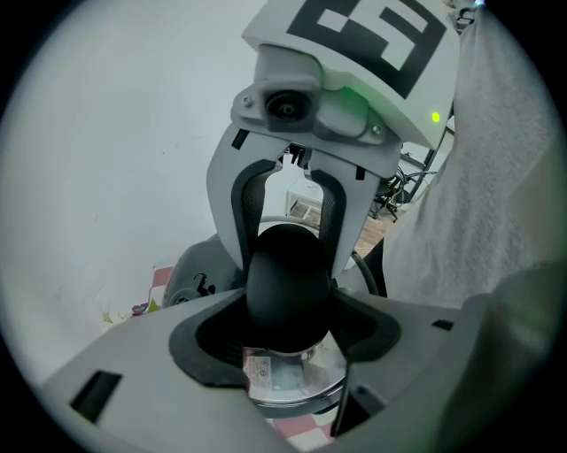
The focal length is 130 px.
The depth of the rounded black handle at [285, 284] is 7.9 cm.
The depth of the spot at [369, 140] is 6.9 cm.
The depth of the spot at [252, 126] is 7.7 cm.
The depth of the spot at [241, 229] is 10.8 cm.
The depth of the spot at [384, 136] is 6.7 cm.
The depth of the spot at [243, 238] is 11.0 cm.
